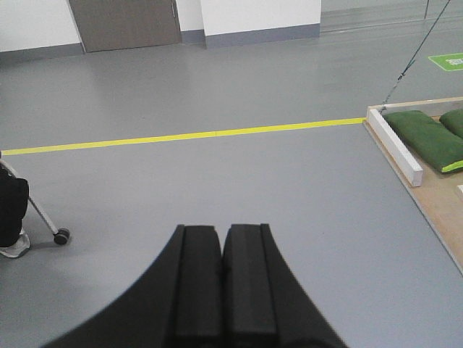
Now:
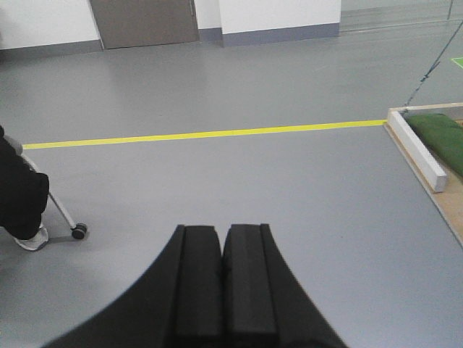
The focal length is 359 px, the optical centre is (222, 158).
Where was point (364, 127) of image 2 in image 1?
[344, 125]
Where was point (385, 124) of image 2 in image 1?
[364, 122]
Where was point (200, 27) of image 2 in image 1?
[182, 29]
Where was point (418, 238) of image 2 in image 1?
[397, 232]
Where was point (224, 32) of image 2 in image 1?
[207, 33]
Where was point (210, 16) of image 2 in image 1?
[192, 18]
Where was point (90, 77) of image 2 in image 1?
[72, 81]
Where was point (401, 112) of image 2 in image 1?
[379, 109]
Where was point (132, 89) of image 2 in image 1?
[115, 92]
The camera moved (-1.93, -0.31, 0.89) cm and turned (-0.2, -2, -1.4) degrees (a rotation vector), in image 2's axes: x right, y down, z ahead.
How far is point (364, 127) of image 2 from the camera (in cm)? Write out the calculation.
Same point in image 1: (344, 125)
Lens distortion: small
With the camera's turn undone = (344, 125) rotated by (0.2, 2, 1.4) degrees = (359, 126)
Parallax in x = 359 - 364 = -5 px, too small to triangulate
Estimated depth ≈ 179.7 cm
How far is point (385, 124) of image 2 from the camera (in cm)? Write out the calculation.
Same point in image 1: (364, 122)
Lens distortion: small
With the camera's turn undone = (364, 122) rotated by (0.2, 2, 1.4) degrees = (380, 124)
Parallax in x = 380 - 385 = -5 px, too small to triangulate
Estimated depth ≈ 179.2 cm
